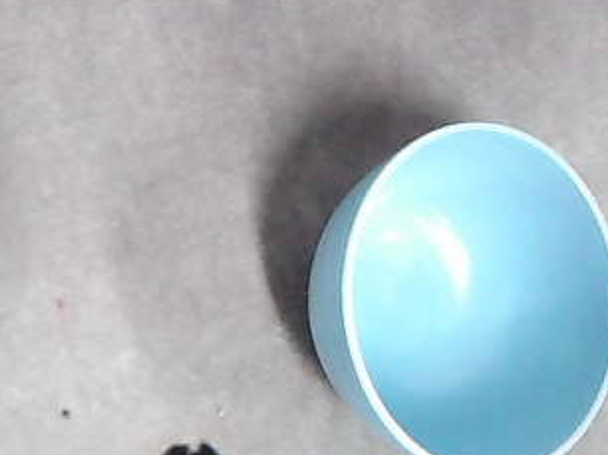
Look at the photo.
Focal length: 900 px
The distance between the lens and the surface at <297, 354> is 0.339 m.
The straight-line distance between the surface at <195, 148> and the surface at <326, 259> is 0.065 m.
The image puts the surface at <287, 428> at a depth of 0.333 m.
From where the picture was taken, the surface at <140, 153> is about 0.315 m away.
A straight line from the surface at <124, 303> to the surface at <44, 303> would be 0.028 m long.
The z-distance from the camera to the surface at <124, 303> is 0.305 m.
